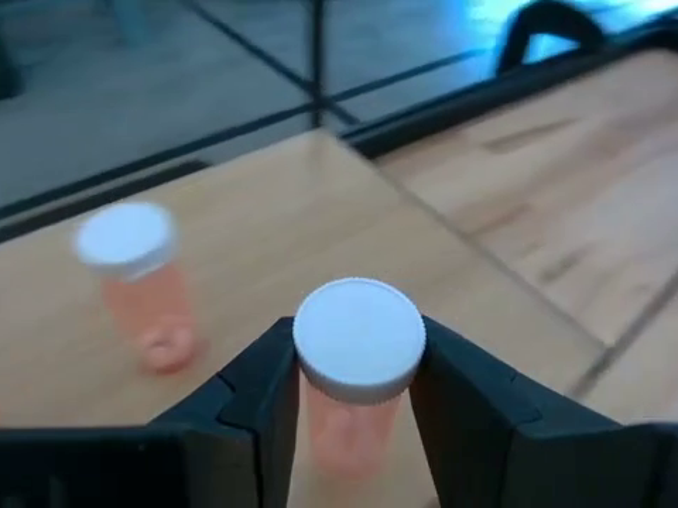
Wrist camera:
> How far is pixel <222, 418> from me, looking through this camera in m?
0.060 m
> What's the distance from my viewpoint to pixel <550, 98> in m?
0.422 m
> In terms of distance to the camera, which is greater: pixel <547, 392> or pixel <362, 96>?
Pixel <362, 96>
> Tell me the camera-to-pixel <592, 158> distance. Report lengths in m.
0.357 m
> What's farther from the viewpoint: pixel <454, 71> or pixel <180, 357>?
Pixel <454, 71>
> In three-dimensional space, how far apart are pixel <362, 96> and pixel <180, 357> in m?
2.137 m
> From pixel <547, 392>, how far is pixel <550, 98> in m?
0.418 m
